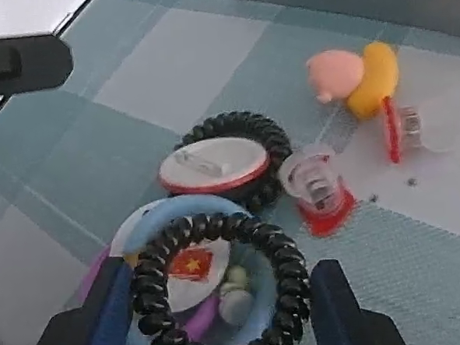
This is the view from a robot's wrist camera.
If x were measured leftward from the right edge, which of the pink pig clip and the image centre would have the higher x, the object or the centre?
the centre
If an object sitting exactly at the photo's centre swapped places with the pink pig clip, which way would the pink pig clip move, right or left?
left
